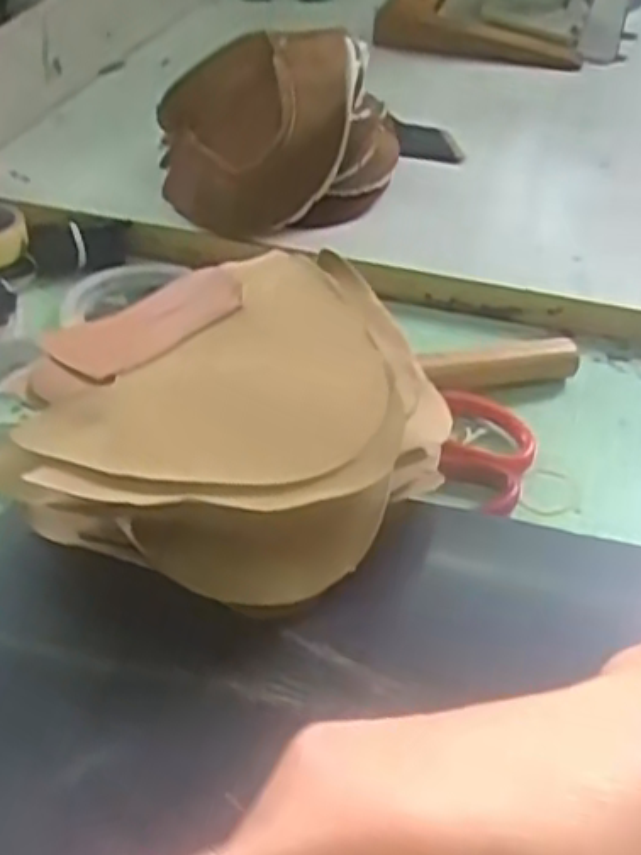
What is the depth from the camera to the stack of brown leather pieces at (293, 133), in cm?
61.7
